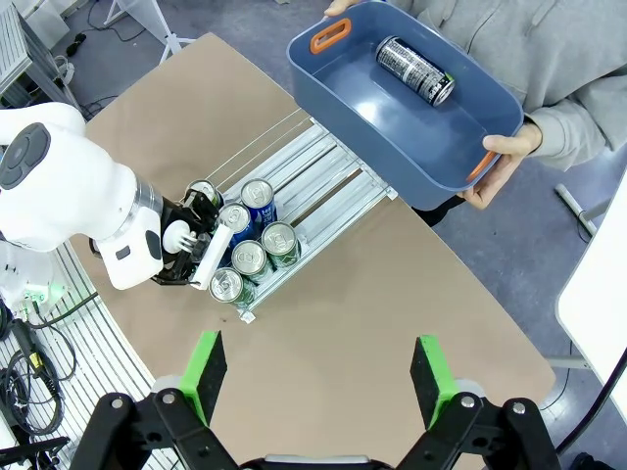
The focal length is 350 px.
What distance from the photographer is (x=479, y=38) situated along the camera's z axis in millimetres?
440

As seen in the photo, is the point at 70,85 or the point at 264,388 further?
the point at 70,85

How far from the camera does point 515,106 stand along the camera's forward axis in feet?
1.28

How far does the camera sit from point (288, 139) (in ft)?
2.34

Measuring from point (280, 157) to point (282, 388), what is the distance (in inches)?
17.66

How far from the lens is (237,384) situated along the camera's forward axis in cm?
60.0

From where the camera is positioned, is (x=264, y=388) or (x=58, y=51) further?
(x=58, y=51)

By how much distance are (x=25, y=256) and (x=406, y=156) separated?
88.1cm

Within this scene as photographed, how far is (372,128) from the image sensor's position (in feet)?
1.28

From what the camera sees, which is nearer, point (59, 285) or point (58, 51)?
point (59, 285)

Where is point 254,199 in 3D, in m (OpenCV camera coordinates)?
(-0.091, -0.068, 0.532)

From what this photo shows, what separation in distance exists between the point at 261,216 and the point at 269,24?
182.9cm

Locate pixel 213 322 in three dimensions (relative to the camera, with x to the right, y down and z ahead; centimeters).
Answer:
(-18.7, 14.7, 62.7)

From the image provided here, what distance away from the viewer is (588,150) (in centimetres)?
43.8

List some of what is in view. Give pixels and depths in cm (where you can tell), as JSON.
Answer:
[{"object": "dispenser", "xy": [329, 171], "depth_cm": 68.7}, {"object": "deep blue plastic bin", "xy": [392, 132]}]

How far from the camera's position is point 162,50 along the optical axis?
1.81m

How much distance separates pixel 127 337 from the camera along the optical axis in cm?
61.7

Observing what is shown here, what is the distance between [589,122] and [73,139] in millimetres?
689
